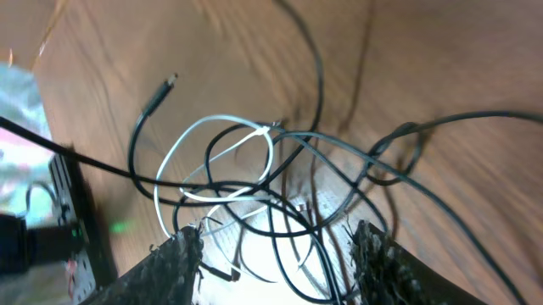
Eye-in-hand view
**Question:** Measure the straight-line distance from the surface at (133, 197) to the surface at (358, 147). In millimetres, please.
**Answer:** roughly 354 mm

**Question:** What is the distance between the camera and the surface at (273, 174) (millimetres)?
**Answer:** roughly 303 mm

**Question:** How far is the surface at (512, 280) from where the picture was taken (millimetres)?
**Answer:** roughly 193 mm

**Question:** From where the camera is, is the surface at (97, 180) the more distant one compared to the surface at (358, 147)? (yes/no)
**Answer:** yes

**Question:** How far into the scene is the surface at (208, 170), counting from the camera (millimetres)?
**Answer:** roughly 355 mm

